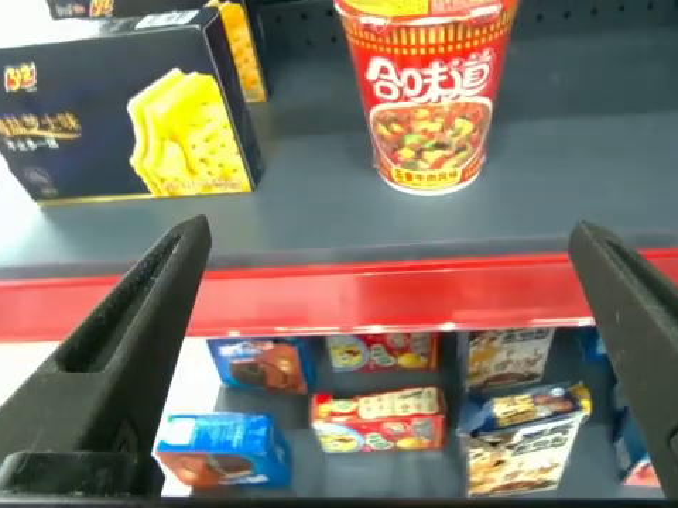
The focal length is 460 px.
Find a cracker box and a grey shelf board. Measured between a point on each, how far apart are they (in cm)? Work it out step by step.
Cracker box: at (391, 421), depth ≈ 51.2 cm
Grey shelf board: at (646, 134), depth ≈ 28.8 cm
Difference in the image plane ≈ 29.5 cm
Depth difference = 51.2 - 28.8 = 22.4 cm
Total distance = √(difference in the image plane² + depth difference²) = √(29.5² + 22.4²) = 37.0 cm
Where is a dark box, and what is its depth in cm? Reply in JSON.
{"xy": [47, 92], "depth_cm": 25.5}
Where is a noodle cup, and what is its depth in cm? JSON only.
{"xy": [427, 44], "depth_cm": 20.5}
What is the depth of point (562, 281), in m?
0.234
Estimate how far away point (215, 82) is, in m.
0.248
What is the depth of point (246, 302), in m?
0.257
